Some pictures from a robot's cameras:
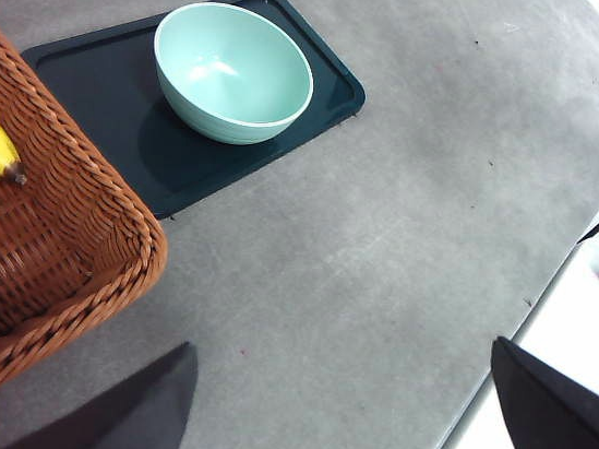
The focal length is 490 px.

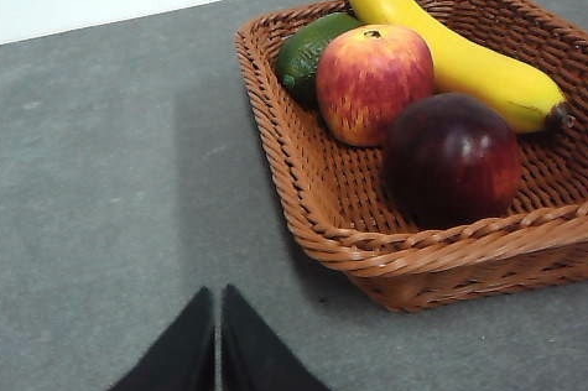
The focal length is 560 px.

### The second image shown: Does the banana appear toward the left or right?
right

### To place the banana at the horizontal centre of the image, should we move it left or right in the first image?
right

